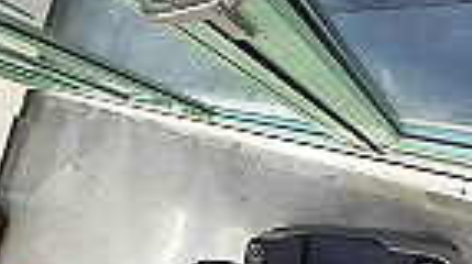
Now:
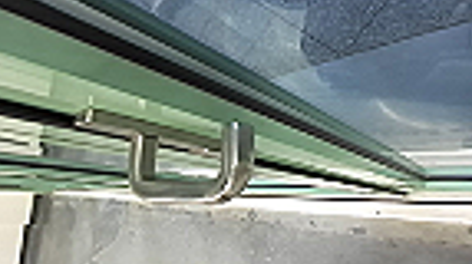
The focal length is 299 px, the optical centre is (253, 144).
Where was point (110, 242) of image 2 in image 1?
[96, 148]
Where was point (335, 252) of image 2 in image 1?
[302, 192]
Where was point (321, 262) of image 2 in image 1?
[288, 199]
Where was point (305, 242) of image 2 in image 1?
[278, 179]
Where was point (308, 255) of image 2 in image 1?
[278, 191]
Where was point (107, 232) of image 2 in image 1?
[94, 138]
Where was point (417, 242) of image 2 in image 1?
[377, 197]
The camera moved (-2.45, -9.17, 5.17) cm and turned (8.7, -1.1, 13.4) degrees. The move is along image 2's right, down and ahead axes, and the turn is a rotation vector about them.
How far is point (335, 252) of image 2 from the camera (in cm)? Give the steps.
Same point in image 1: (302, 192)
Lens distortion: small
Corrected for the turn = (302, 192) rotated by (-8.7, 1.1, -13.4) degrees = (325, 226)
Shift in y = 226 - 252 = -26 px
Pixels from centre = 226 - 144 = 82 px
Depth = (focal length * move down - pixels from centre * move ahead) / shift = (299 * (-9.17) - 82 * 5.17) / (-26) = (-2741.83 - 423.94) / (-26) = -3165.77 / (-26) = 121.8 cm
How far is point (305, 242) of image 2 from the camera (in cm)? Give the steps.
Same point in image 1: (278, 179)
Lens distortion: small
Corrected for the turn = (278, 179) rotated by (-8.7, 1.1, -13.4) degrees = (298, 218)
Shift in y = 218 - 242 = -24 px
Pixels from centre = 218 - 144 = 74 px
Depth = (focal length * move down - pixels from centre * move ahead) / shift = (299 * (-9.17) - 74 * 5.17) / (-24) = (-2741.83 - 382.58) / (-24) = -3124.41 / (-24) = 130.2 cm
